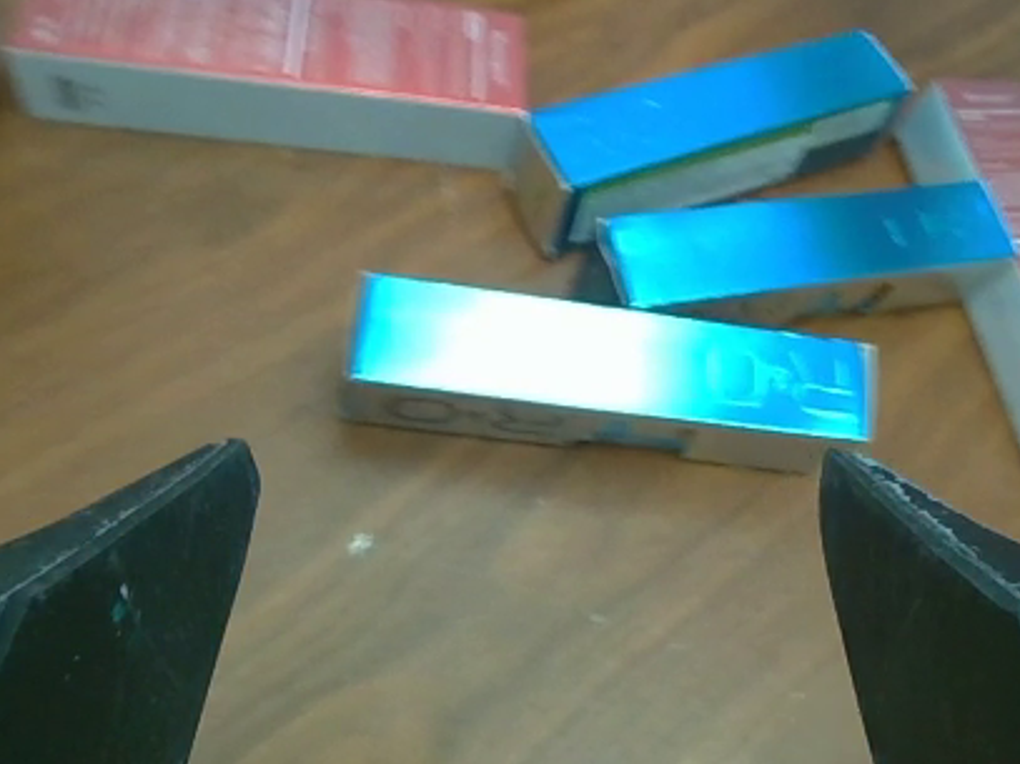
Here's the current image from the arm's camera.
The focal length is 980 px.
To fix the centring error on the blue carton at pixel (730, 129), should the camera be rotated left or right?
right
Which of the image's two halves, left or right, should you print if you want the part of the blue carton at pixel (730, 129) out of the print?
left
